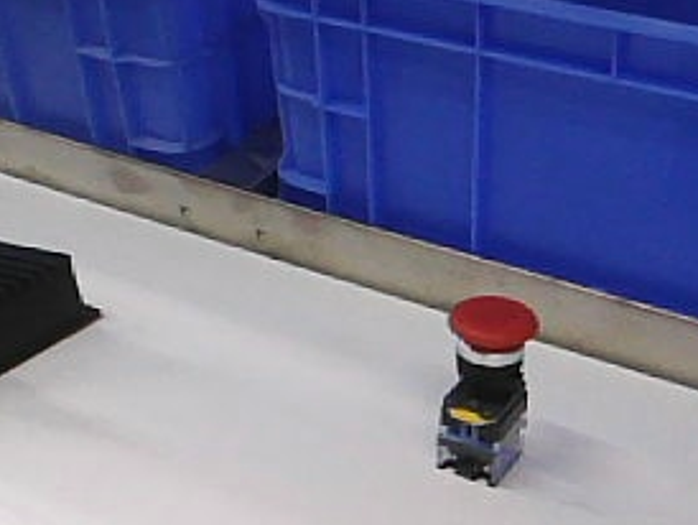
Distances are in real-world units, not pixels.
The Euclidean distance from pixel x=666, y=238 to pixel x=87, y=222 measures 0.354 m.
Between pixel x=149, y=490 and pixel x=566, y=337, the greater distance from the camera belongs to pixel x=566, y=337.
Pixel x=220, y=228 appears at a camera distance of 0.758 m.
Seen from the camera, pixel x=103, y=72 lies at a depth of 0.758 m.
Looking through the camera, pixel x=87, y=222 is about 0.775 m away.
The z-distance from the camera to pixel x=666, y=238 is 0.612 m.
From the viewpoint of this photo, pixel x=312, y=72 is 0.672 m away.
